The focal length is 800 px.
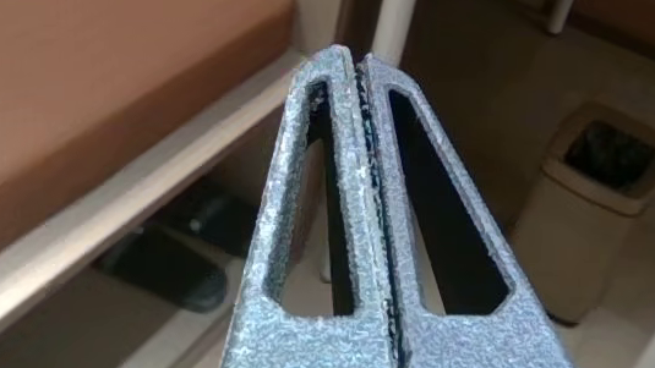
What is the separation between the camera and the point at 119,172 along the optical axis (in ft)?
2.73

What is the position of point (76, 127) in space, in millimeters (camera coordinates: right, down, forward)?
(-238, -54, 745)

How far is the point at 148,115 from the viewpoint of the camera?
0.83 meters

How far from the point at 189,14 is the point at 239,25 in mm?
60

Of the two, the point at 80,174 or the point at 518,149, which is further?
the point at 518,149

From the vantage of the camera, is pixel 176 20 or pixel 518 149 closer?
pixel 176 20

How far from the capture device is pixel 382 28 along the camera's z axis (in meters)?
1.00

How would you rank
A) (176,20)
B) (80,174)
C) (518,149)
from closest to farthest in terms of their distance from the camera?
1. (80,174)
2. (176,20)
3. (518,149)

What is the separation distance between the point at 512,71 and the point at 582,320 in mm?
711

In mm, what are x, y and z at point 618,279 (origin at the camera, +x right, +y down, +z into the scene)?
(501, 161, 1435)

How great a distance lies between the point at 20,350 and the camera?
1.05 metres

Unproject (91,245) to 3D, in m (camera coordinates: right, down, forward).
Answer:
(-0.228, 0.058, 0.766)

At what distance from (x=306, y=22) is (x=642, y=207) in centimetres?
54.6

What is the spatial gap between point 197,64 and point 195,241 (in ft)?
1.40

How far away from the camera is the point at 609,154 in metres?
1.31

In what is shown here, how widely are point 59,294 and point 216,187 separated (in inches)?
11.58

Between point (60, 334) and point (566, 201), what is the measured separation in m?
0.74

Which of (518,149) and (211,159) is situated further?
(518,149)

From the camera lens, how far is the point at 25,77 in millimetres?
777

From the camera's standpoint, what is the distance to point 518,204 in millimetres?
1541

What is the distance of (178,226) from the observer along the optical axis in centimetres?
123.6

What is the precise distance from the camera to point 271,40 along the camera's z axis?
1.00 meters

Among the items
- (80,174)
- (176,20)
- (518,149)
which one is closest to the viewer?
(80,174)
